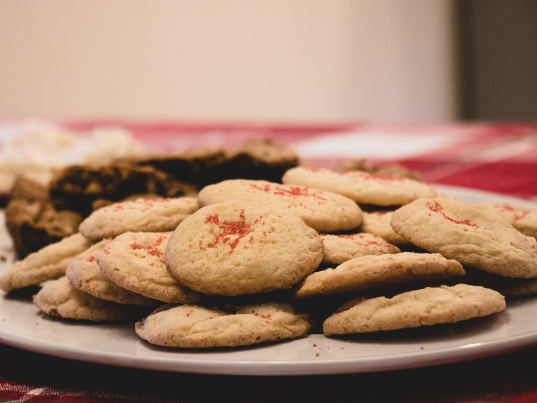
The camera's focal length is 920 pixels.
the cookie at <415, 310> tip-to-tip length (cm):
7
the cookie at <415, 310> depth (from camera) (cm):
35
